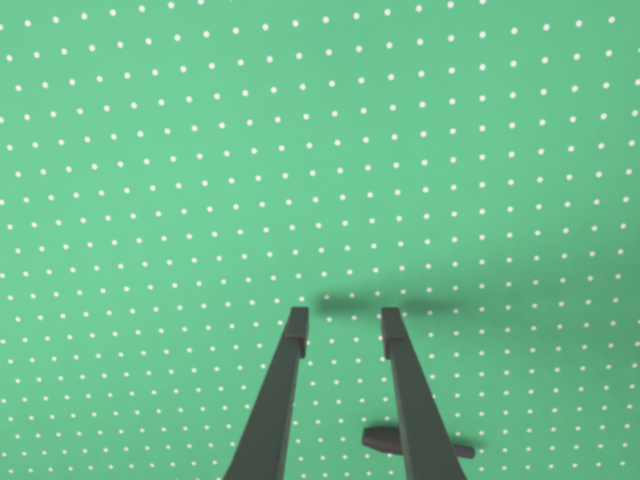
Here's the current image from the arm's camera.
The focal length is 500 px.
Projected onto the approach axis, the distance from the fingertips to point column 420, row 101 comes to 0.8 cm.
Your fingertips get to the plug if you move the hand 1.7 cm to the right, 4.8 cm down and 0.2 cm back.
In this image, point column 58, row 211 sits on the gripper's left.
